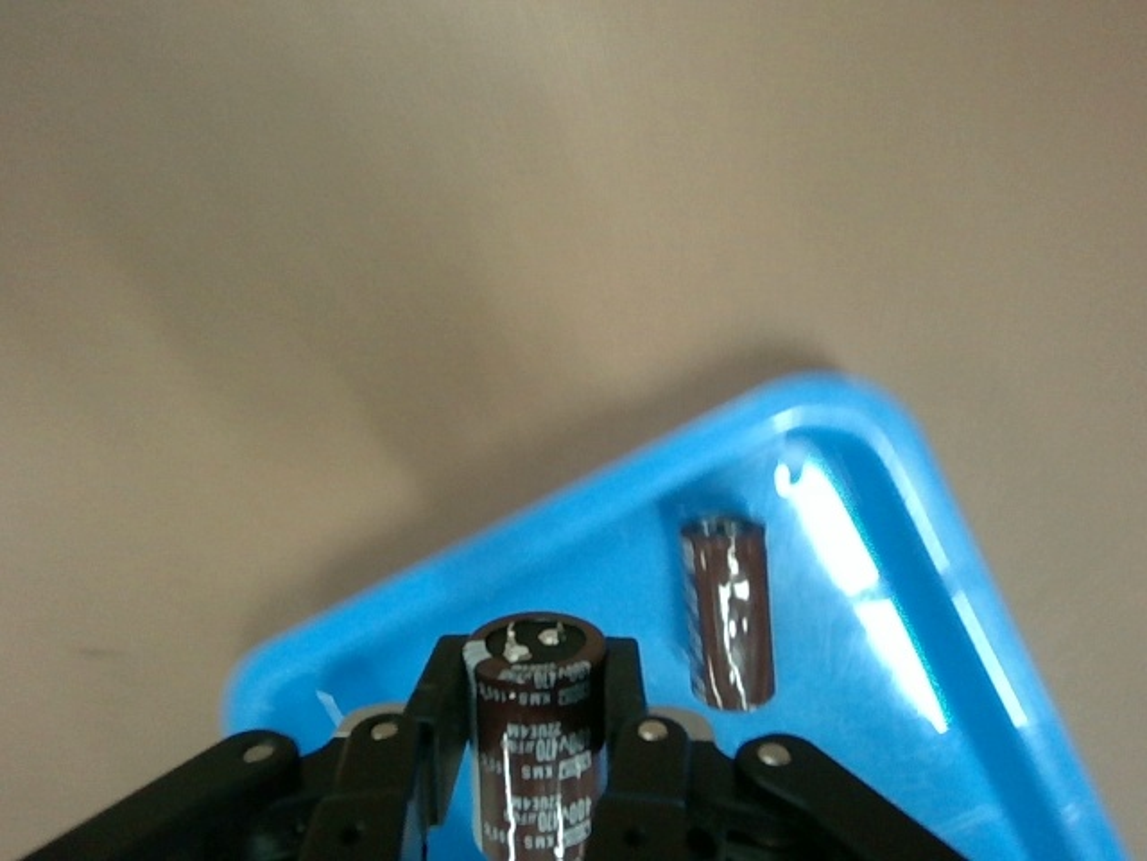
The width across the dark cylindrical capacitor at pixel (723,546) works out to 2.5 cm.
The dark cylindrical capacitor at pixel (723,546) is at a depth of 21.8 cm.
The maximum extent of the dark cylindrical capacitor at pixel (723,546) is roughly 6.3 cm.
